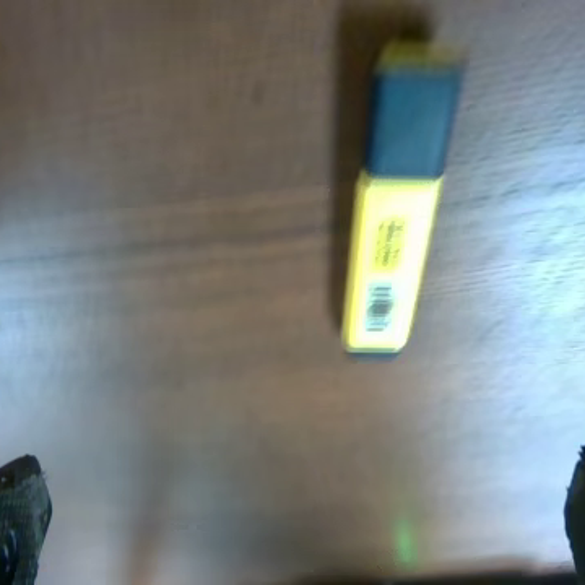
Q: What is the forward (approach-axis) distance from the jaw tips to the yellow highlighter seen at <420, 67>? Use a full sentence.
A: In the gripper's forward direction, the gap from the tips to the yellow highlighter seen at <420, 67> measures 7.7 cm.
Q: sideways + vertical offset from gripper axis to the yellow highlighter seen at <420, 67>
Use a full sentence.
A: Aligning the claw with the yellow highlighter seen at <420, 67> in gripper coordinates takes 2.9 cm to the right and 6.7 cm up.
